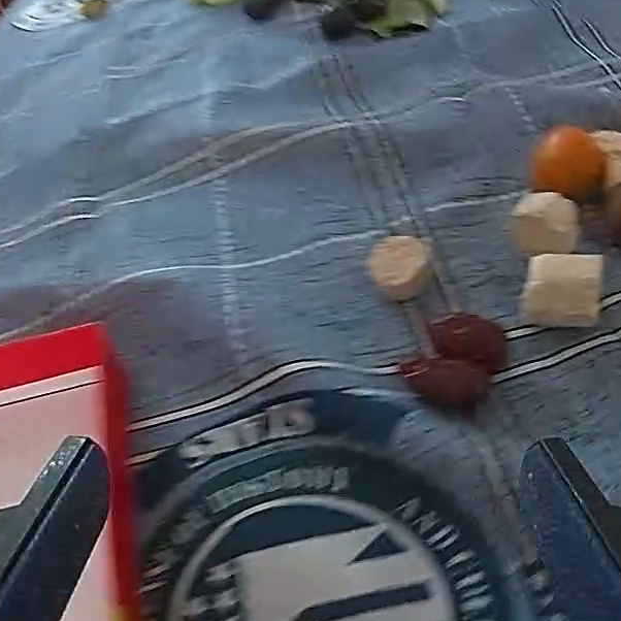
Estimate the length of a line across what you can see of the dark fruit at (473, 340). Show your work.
Physical size ~ 2.7 cm
Edges: (431, 326), (507, 352)
Size in the image = sqrt((507 - 431)**2 + (352 - 326)**2) = 80 px
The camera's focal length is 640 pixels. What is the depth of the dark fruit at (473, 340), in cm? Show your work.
Depth = focal length * physical size / size in the image = 640 * 2.7 / 80 = 21.6 cm
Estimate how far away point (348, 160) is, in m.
0.298
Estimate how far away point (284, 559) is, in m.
0.179
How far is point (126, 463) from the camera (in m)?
0.207
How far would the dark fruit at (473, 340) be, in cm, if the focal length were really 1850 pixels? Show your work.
Depth = focal length * physical size / size in the image = 1850 * 2.7 / 80 = 62.4 cm
